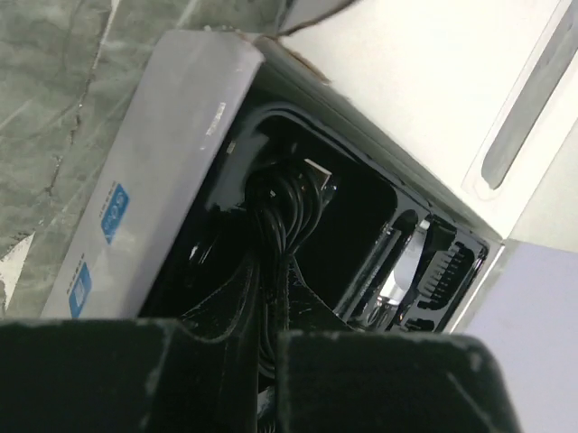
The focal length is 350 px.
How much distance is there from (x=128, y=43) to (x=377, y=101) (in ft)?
0.28

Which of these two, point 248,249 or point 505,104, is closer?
point 248,249

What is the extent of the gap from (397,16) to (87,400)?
4.64 inches

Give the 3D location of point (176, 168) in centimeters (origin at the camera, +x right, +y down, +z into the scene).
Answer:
(-2.7, -1.2, 8.6)

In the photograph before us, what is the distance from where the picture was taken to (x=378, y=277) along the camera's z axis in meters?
0.19

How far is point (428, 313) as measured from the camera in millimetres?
259

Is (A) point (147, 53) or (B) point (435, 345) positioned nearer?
(B) point (435, 345)

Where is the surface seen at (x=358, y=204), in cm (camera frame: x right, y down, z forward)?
(3.3, -0.7, 16.4)

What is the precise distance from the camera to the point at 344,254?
174 mm

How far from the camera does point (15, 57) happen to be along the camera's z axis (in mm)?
102

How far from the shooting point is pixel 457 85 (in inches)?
5.50

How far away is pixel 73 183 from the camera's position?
0.13 meters

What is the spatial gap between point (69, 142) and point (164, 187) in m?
0.06

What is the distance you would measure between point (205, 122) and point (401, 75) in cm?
7.1

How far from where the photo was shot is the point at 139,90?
123 mm

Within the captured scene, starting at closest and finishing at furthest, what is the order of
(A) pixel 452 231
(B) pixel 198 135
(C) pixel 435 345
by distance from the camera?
(C) pixel 435 345, (B) pixel 198 135, (A) pixel 452 231

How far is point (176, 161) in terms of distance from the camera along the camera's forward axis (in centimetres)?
8.7

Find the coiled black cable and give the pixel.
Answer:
(284, 203)
